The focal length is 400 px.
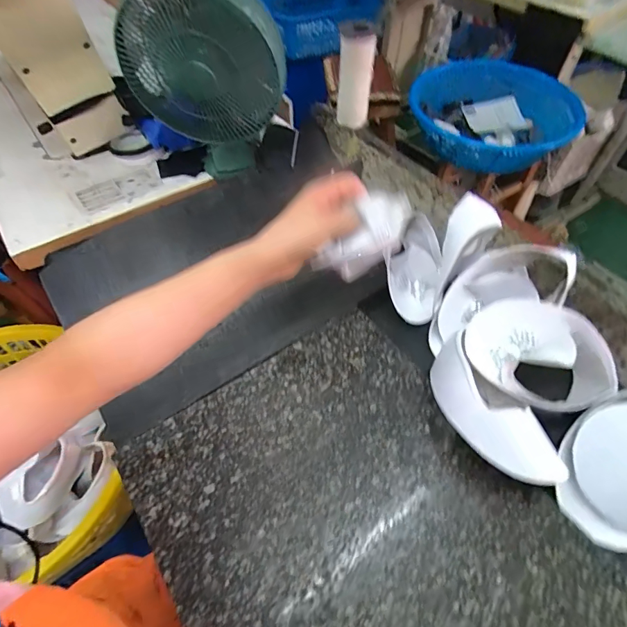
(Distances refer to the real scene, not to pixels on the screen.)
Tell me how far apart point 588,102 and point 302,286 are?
4.587 feet

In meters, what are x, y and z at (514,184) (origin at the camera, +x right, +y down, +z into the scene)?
(0.701, -0.451, 1.386)

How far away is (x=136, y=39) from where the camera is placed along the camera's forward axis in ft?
1.754

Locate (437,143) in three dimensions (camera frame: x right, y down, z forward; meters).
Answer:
(0.362, -0.493, 1.154)

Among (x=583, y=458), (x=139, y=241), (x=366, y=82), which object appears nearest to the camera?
(x=583, y=458)

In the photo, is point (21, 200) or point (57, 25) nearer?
point (57, 25)

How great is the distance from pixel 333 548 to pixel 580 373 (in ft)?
1.110

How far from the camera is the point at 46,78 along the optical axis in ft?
2.167

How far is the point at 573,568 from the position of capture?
14.59 inches

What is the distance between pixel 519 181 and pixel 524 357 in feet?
3.818

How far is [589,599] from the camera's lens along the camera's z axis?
356mm

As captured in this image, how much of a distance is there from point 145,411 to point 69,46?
60.9cm

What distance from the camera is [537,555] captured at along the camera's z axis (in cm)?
37.6

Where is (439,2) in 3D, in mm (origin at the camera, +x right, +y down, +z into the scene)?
(503, -1242, 1587)

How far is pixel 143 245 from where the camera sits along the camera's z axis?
26.17 inches

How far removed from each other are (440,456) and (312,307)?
24.8cm

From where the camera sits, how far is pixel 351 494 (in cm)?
40.9

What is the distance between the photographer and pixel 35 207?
70.8cm

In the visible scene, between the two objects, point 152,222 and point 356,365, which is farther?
point 152,222

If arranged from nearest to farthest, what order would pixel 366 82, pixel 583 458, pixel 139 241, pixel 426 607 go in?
1. pixel 426 607
2. pixel 583 458
3. pixel 366 82
4. pixel 139 241

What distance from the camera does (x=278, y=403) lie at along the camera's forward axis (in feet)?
1.535

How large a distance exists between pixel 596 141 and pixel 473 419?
4.736ft

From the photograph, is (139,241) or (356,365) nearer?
(356,365)
